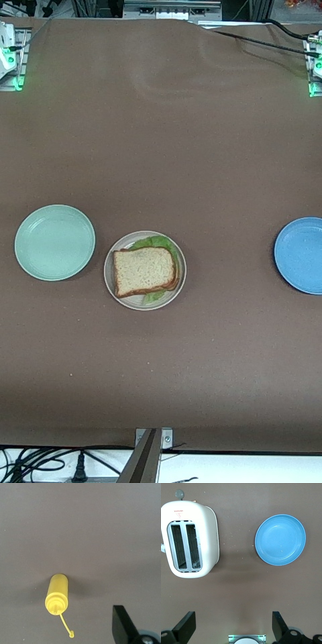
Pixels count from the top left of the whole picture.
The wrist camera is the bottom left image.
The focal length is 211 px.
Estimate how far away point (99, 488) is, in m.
0.54
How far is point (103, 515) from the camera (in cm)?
54.7
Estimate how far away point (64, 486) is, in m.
0.54
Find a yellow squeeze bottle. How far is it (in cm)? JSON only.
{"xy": [57, 593], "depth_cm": 43.6}
